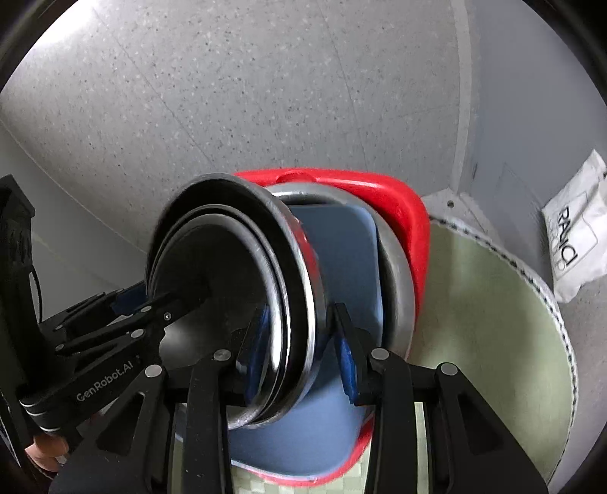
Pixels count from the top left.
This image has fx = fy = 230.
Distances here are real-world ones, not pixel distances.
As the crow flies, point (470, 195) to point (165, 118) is 156.1 cm.
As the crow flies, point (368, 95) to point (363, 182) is 81.0 cm.
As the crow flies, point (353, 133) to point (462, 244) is 83.3 cm.
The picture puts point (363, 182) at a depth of 15.4 cm.
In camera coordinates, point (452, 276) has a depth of 17.2 cm.
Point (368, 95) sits 71.4 cm from the camera.
